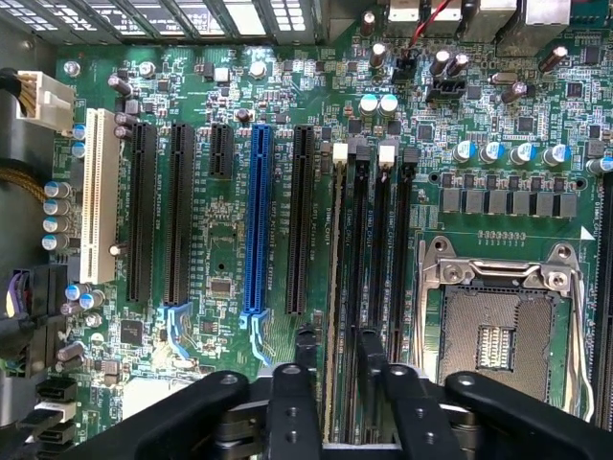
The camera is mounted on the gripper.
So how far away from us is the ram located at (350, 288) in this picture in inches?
Looks like 7.2 inches.
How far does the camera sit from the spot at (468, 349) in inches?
Looks like 7.0 inches.
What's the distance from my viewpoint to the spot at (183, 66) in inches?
7.6 inches, roughly.
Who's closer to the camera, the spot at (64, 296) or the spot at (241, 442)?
Closer: the spot at (241, 442)
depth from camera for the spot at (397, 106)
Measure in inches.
Its depth is about 7.1 inches.
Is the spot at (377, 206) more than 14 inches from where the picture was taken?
No.
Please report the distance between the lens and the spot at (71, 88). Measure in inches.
Roughly 7.7 inches.
